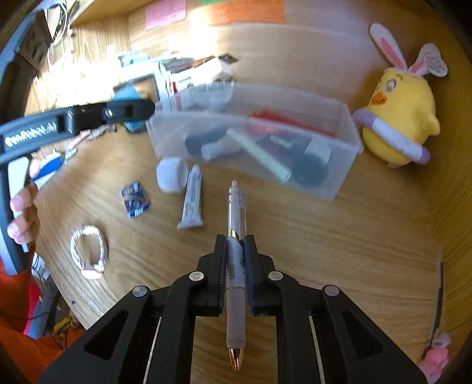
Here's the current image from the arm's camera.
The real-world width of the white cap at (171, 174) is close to 0.03 meters.
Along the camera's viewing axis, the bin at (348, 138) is 0.17 meters out.
